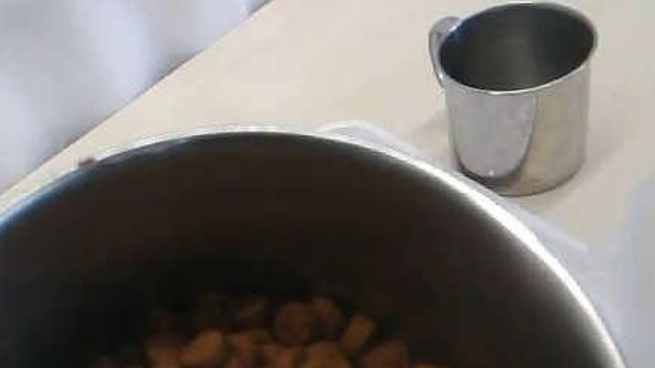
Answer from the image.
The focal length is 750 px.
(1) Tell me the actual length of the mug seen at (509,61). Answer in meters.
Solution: 0.104 m.
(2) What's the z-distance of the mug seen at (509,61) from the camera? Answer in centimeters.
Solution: 42.1 cm.
